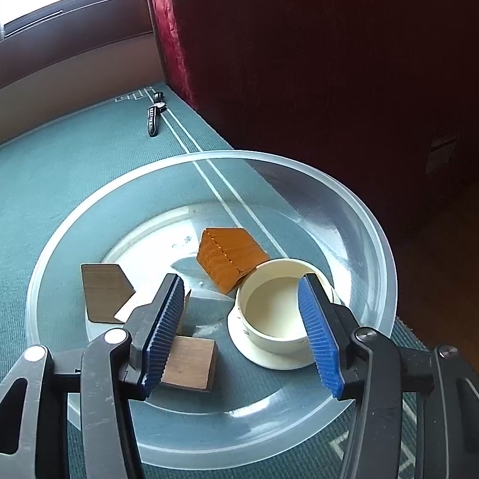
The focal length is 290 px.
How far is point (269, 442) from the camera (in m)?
0.081
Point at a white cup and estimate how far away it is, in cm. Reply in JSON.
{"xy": [265, 297], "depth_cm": 15.3}
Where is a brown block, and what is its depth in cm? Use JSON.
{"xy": [229, 252], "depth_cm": 14.6}
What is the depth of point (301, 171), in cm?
21.6
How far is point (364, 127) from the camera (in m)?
0.638
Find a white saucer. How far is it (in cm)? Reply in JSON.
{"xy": [294, 360], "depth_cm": 13.1}
